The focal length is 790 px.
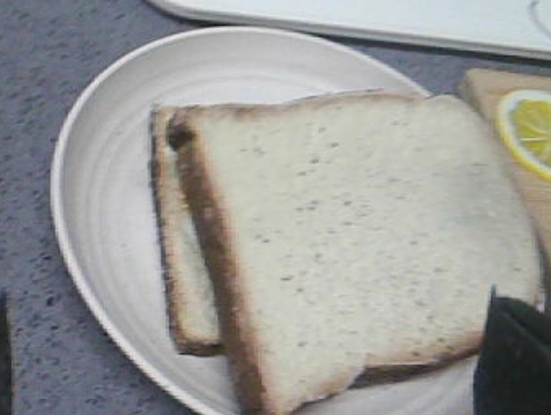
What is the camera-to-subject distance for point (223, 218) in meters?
0.270

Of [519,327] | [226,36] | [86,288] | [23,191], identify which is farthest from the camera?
[226,36]

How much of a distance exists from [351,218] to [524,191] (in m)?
0.126

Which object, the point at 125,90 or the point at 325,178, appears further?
the point at 125,90

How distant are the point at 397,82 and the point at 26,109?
173 mm

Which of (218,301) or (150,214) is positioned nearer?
(218,301)

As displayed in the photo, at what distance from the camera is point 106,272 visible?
0.292 meters

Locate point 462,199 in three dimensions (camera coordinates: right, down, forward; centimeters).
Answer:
(7.5, -0.3, 32.5)

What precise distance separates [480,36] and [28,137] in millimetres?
256

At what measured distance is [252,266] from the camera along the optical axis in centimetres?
27.0

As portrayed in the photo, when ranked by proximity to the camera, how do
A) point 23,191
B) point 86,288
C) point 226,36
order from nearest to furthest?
point 86,288
point 23,191
point 226,36

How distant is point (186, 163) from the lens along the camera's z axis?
28.0 centimetres

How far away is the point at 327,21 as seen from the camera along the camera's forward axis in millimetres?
413

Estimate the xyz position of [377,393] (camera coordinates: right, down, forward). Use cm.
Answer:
(3.8, 6.9, 30.5)

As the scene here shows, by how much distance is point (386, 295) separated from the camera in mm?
290

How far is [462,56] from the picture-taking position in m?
0.451

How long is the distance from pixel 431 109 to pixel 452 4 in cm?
16.9

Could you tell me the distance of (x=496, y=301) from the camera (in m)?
0.105

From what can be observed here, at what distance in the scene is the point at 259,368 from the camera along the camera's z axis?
10.12 inches

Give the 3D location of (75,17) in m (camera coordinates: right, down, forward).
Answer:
(-0.095, -0.091, 0.373)

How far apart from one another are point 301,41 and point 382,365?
0.166 m

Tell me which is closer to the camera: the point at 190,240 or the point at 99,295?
the point at 99,295

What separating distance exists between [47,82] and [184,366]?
14.4 centimetres
